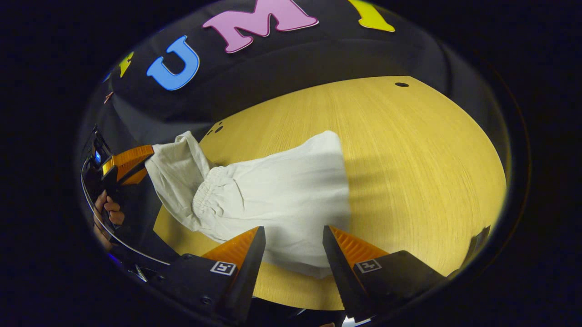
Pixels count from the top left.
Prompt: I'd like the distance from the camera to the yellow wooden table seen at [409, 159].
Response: 7.1 inches.

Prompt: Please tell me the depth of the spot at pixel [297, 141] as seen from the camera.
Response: 13.2 inches.

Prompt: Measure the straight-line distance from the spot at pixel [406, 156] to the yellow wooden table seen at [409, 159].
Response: 0.3 inches.

